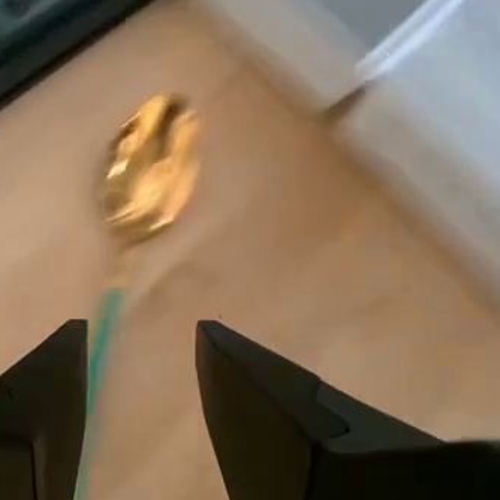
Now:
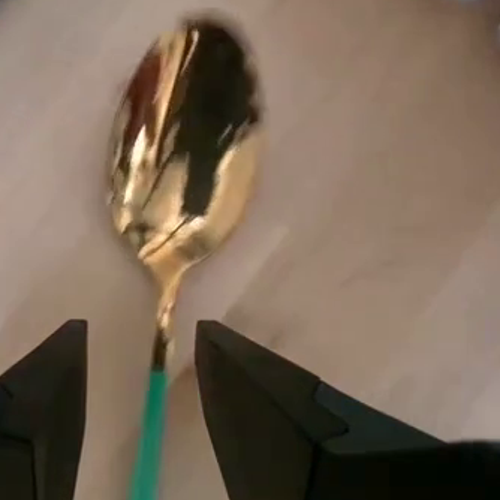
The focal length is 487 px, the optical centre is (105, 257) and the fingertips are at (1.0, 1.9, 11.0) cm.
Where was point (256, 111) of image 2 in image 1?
[195, 154]
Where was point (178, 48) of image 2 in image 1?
[152, 106]
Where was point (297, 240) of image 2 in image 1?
[218, 229]
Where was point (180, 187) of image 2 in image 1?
[146, 183]
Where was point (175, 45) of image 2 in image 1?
[151, 105]
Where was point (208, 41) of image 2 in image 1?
[172, 108]
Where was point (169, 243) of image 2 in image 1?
[135, 214]
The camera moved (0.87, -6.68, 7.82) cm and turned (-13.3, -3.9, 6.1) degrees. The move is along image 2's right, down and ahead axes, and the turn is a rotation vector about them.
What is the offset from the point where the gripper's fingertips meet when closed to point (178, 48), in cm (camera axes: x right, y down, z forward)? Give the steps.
In image 1: (152, 106)
Lens distortion: small
Corrected for the turn = (152, 106) rotated by (13.3, 3.9, -6.1) degrees = (168, -39)
Shift in y = -39 - 48 = -87 px
Pixels from centre = -39 - 257 = -296 px
Depth = (focal length · move down - pixels from centre · move ahead) / shift = (487 · (-6.68) - (-296) · 7.82) / (-87) = (-3253.16 - (-2314.72)) / (-87) = -938.44 / (-87) = 10.8 cm
Right of the camera = (x - centre x) · depth / focal length = (178 - 105) · 10.8 / 487 = 1.6 cm
Down from the camera = (y - centre y) · depth / focal length = (48 - 257) · 10.8 / 487 = -4.6 cm
Offset = (right, down, depth) - fingertips = (1.6, -4.6, 10.8) - (1.0, 1.9, 11.0) = (0.6, -6.5, -0.2) cm
Between the fingers? no
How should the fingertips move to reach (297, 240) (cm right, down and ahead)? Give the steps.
In image 1: (218, 229)
Lens distortion: small
Corrected for the turn = (218, 229) rotated by (13.3, 3.9, -6.1) degrees = (249, 96)
Shift in y = 96 - 240 = -144 px
Pixels from centre = 96 - 257 = -161 px
Depth = (focal length · move down - pixels from centre · move ahead) / shift = (487 · (-6.68) - (-161) · 7.82) / (-144) = (-3253.16 - (-1259.02)) / (-144) = -1994.14 / (-144) = 13.8 cm
Right of the camera = (x - centre x) · depth / focal length = (297 - 105) · 13.8 / 487 = 5.4 cm
Down from the camera = (y - centre y) · depth / focal length = (240 - 257) · 13.8 / 487 = -0.5 cm
Offset = (right, down, depth) - fingertips = (5.4, -0.5, 13.8) - (1.0, 1.9, 11.0) = (4.4, -2.4, 2.8) cm
Between the fingers? no
